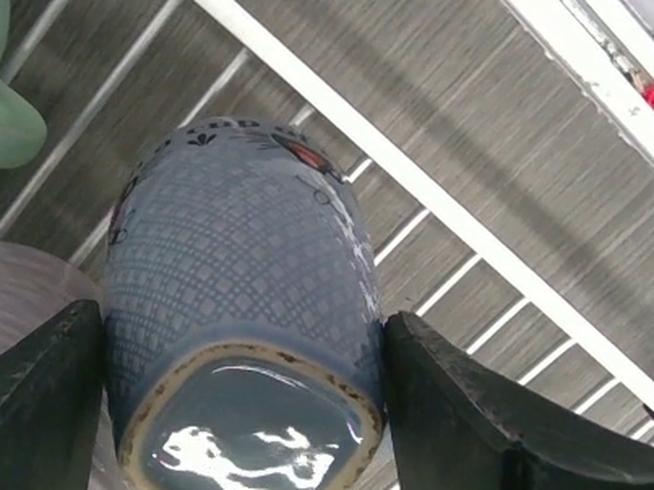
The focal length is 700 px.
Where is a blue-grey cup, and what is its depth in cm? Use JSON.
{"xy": [237, 250], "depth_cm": 13.9}
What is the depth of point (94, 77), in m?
0.235
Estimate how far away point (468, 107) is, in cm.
24.6
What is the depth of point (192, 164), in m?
0.159
